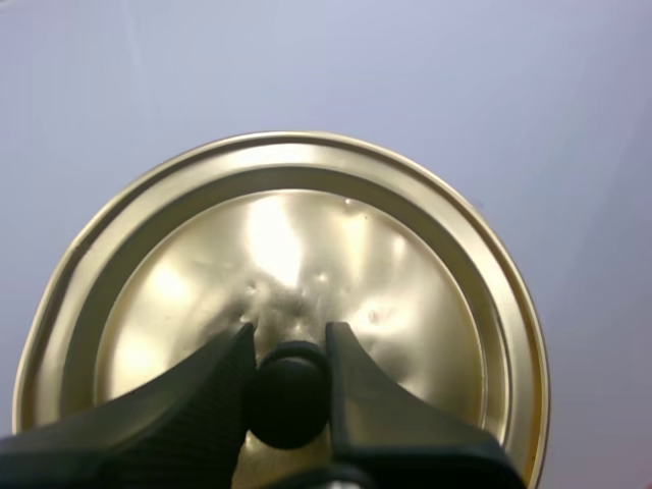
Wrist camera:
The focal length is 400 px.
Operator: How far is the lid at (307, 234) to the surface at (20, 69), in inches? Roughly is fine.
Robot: Around 12in, point to point.
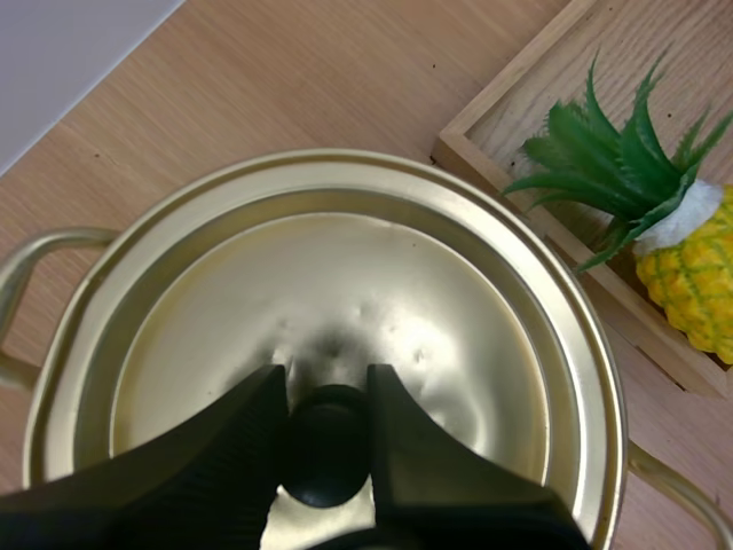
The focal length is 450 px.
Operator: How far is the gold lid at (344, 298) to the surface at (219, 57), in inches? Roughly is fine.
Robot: Around 6in, point to point.
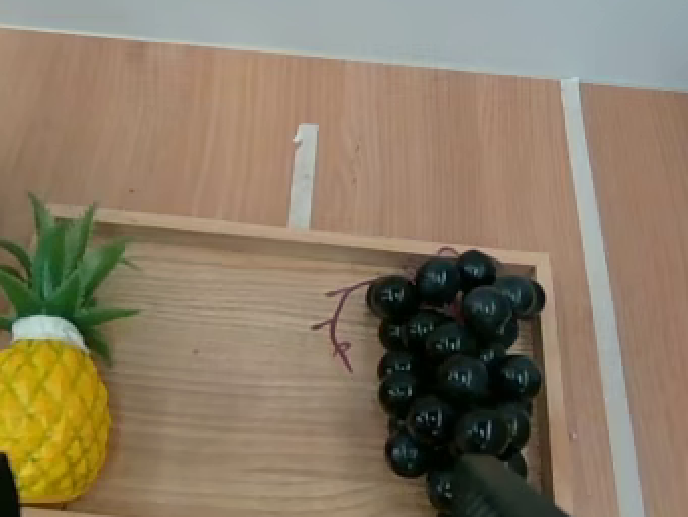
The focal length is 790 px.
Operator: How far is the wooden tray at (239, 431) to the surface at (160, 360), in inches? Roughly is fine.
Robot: Around 2in, point to point.
